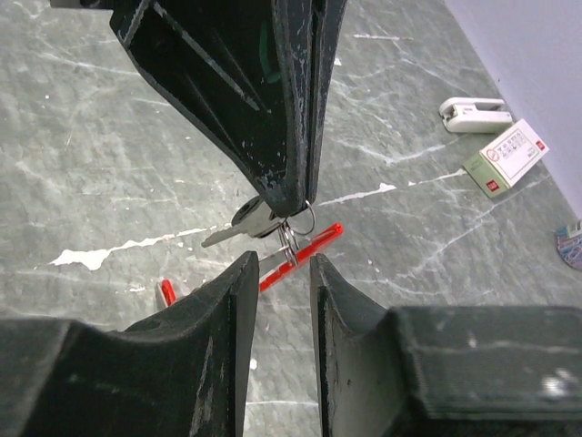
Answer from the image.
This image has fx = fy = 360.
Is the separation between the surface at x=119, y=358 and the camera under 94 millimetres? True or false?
True

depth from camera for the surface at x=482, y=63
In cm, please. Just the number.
56.6

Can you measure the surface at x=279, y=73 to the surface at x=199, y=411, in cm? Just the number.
9.1

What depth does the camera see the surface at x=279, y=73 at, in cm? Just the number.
10.8

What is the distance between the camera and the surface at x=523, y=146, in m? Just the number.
0.446

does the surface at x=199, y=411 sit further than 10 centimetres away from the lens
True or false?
False

